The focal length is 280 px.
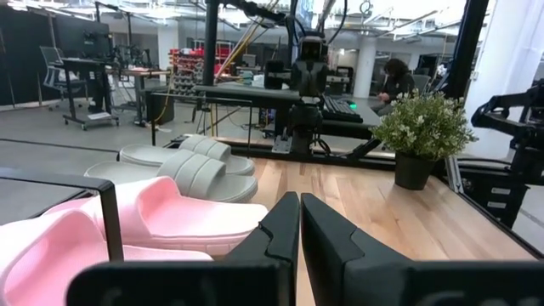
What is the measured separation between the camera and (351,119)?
944 millimetres

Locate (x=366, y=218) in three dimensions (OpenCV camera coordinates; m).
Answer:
(0.163, 0.110, 0.484)

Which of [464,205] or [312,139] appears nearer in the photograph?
[464,205]

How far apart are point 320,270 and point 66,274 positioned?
265 millimetres

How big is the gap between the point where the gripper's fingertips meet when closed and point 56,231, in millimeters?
280

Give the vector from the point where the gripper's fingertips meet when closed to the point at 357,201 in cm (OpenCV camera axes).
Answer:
(15.3, 7.0, 43.1)

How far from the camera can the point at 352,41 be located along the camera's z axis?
12.874ft

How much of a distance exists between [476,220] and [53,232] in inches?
24.89

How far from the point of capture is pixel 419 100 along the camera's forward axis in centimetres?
58.0

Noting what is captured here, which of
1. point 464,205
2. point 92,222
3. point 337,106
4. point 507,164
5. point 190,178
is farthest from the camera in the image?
point 337,106

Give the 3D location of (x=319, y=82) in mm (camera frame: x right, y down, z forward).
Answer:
(107, -176, 659)

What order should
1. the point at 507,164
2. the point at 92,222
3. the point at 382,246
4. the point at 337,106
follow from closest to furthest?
the point at 382,246 < the point at 92,222 < the point at 507,164 < the point at 337,106

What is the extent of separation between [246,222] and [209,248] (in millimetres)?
54

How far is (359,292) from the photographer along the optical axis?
0.050 metres

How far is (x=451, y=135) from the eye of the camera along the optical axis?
56.4 centimetres

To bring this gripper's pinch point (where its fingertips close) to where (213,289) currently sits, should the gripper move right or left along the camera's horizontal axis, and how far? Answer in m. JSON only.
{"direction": "left", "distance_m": 0.018}

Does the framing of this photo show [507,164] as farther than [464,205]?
Yes

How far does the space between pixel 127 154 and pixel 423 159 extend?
0.610 metres

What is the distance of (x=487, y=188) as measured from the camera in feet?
2.280

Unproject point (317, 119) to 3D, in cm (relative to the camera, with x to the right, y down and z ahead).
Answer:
(11.3, -9.5, 72.5)

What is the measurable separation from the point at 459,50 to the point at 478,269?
0.801 metres

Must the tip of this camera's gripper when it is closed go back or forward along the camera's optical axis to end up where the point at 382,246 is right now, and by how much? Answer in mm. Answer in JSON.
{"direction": "back", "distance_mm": 46}

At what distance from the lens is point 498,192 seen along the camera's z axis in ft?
2.280

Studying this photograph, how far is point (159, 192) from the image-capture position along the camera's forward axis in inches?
13.68

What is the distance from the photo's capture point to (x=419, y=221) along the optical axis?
0.488 m

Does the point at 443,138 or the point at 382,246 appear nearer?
the point at 382,246

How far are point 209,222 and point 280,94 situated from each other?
0.796 m
